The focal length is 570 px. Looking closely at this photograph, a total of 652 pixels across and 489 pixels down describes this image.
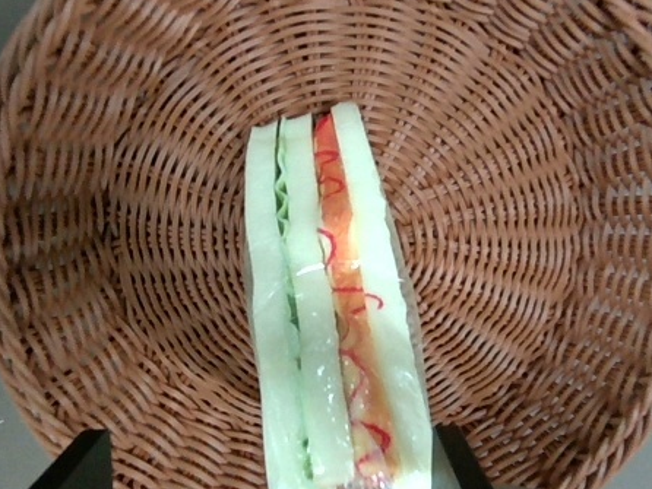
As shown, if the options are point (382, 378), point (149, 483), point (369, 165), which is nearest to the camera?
point (382, 378)

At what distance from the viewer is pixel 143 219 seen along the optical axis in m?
0.255

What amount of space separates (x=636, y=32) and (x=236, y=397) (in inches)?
9.12

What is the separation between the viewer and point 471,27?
0.780 feet

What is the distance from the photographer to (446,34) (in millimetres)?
237

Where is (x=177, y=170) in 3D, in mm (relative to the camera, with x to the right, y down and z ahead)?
(-65, -33, 249)

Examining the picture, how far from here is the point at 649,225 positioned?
0.759 ft

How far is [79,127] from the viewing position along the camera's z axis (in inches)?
9.10

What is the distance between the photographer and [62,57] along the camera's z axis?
0.676 feet

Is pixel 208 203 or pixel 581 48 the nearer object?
pixel 581 48

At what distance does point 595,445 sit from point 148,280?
0.210 m

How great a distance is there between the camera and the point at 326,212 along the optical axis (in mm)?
202

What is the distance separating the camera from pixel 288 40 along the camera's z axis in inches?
9.32

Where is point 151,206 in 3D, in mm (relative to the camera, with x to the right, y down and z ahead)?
(-77, -17, 254)

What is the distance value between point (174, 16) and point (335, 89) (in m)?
0.071

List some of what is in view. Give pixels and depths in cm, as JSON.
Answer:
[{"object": "sandwich", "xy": [334, 330], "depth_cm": 18.0}, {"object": "basket", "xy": [567, 155], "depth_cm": 25.1}]

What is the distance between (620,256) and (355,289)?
0.441 ft

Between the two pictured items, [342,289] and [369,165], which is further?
[369,165]
